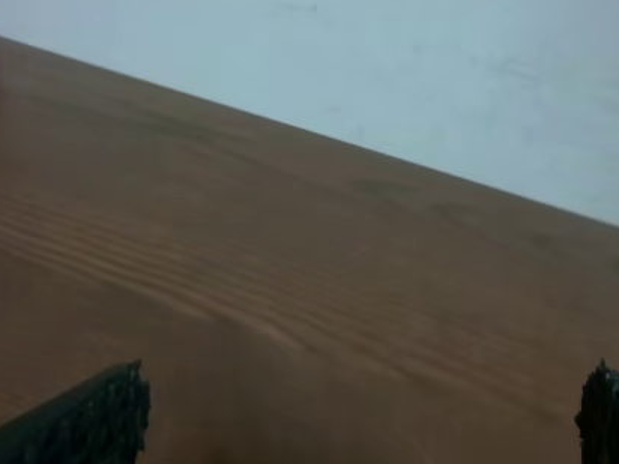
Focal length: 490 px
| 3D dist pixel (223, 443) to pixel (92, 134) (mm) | 360 |
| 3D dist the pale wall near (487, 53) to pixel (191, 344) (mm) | 436 |
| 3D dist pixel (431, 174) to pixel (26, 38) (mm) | 541 |
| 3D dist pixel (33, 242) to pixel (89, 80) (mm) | 321 |
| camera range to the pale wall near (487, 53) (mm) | 522 |
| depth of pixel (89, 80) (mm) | 610 |
